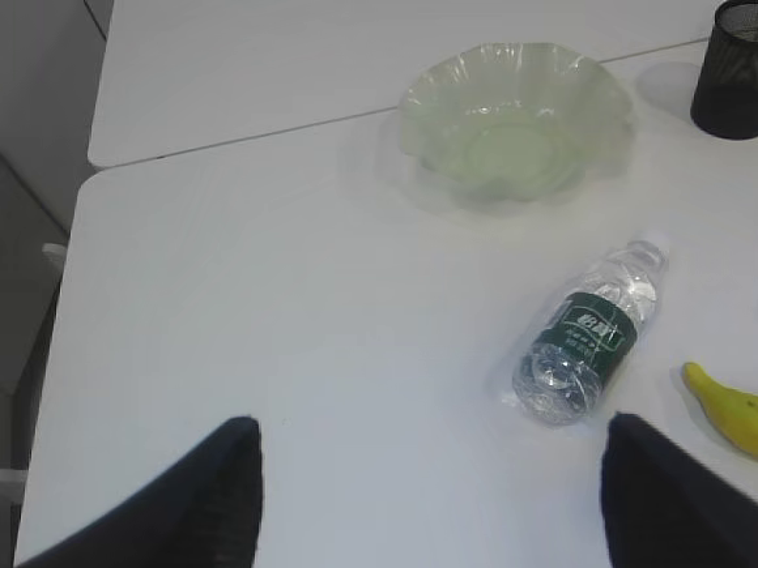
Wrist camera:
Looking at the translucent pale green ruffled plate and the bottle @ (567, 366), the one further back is the translucent pale green ruffled plate.
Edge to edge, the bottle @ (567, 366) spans 6 cm.
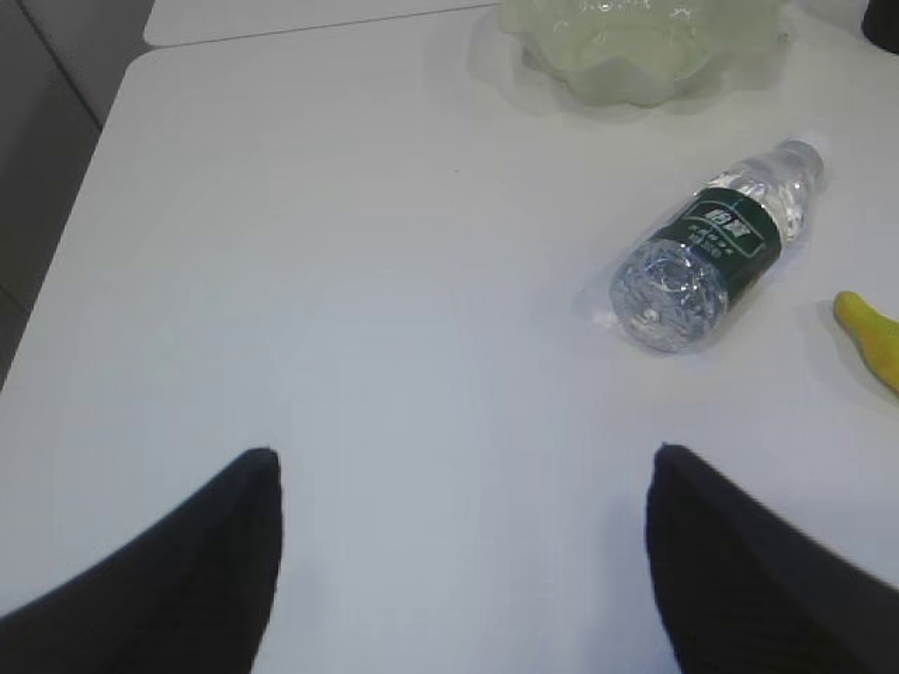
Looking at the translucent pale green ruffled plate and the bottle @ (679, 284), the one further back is the translucent pale green ruffled plate.
